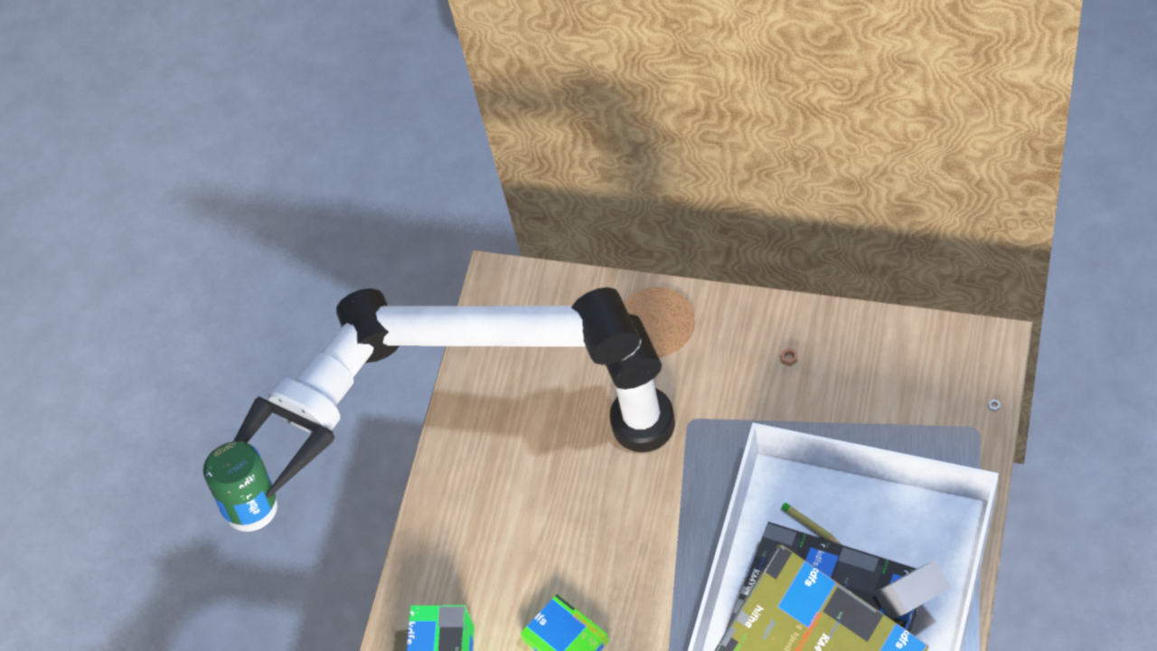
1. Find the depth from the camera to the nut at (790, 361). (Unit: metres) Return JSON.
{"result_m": 2.72}
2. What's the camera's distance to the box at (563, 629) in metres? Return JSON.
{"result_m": 2.56}
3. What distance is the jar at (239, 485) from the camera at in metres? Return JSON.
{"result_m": 2.41}
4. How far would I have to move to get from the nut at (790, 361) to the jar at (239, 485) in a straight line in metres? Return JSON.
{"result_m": 0.73}
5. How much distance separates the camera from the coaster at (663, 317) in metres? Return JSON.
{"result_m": 2.78}
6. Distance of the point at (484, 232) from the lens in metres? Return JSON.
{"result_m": 3.76}
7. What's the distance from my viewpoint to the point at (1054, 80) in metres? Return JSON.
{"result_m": 2.52}
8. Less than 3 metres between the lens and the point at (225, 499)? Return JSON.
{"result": true}
